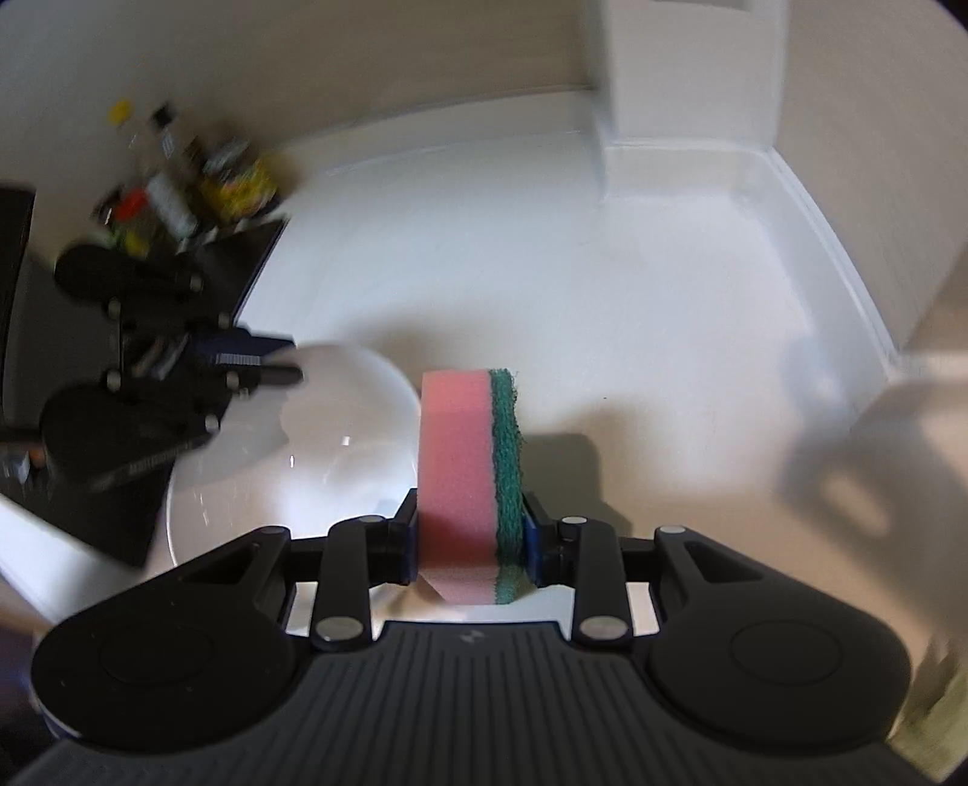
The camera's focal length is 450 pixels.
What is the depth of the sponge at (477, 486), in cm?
12.7
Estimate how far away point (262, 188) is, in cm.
48.7
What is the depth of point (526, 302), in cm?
32.9
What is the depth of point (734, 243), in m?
0.316
